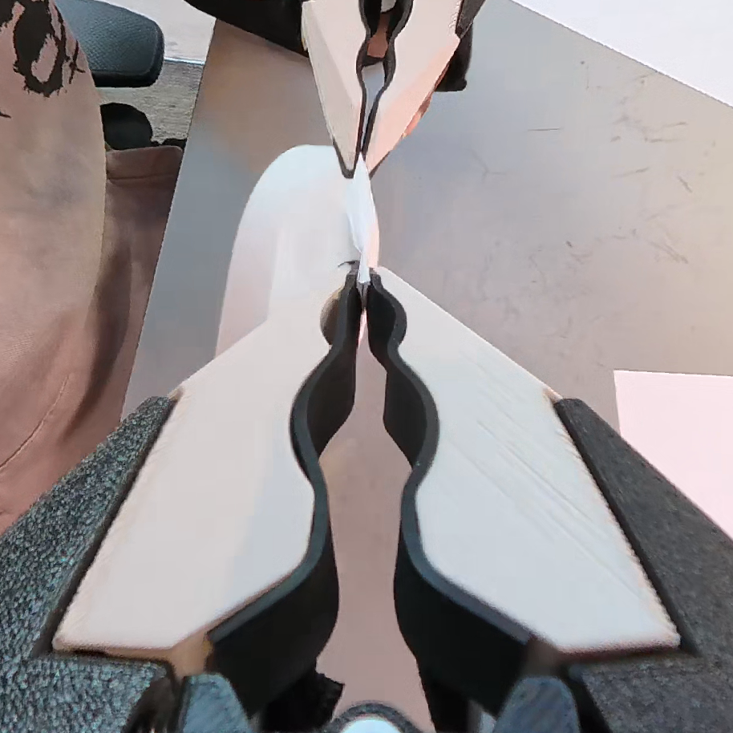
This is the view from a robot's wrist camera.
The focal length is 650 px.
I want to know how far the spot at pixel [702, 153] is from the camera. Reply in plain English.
The spot at pixel [702, 153] appears at a camera distance of 45.8 cm.
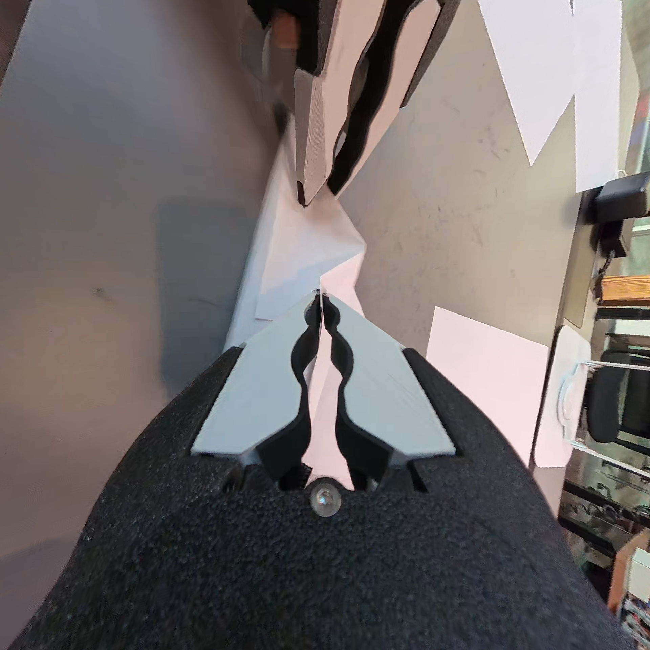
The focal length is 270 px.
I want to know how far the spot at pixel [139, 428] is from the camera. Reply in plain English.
The spot at pixel [139, 428] appears at a camera distance of 13.9 cm.
